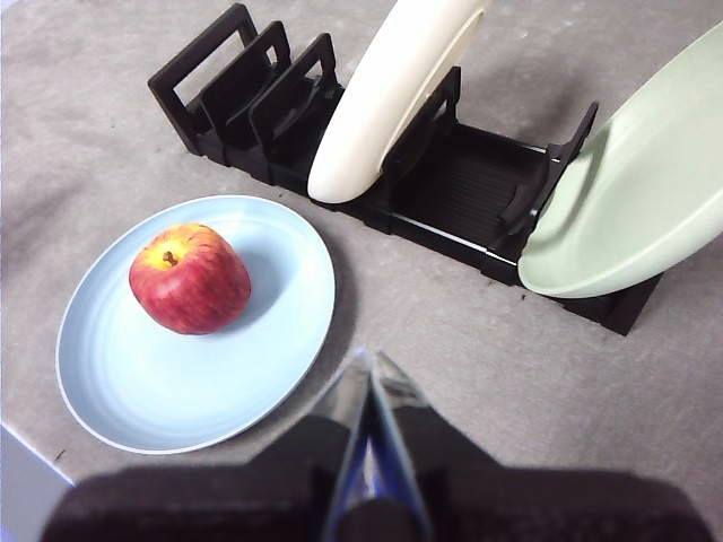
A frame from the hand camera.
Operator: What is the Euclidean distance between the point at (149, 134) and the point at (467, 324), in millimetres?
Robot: Approximately 359 millimetres.
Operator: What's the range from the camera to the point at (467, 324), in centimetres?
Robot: Approximately 34.5 centimetres.
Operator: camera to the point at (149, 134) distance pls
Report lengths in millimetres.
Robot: Approximately 495 millimetres.
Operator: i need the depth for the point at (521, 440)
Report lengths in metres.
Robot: Approximately 0.301 metres.
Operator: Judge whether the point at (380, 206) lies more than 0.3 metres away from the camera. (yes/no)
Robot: Yes.
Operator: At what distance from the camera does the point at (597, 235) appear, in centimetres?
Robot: Approximately 32.0 centimetres.
